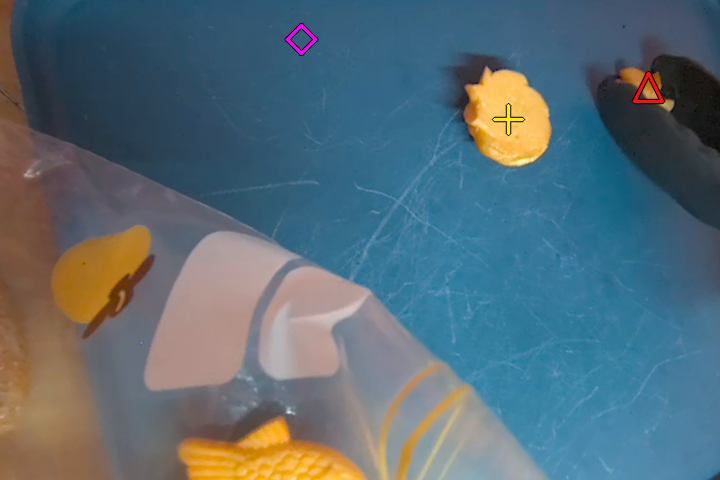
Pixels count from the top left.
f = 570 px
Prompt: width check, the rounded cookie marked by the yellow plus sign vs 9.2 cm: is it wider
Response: nope

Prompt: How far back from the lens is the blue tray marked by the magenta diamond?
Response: 21.9 cm

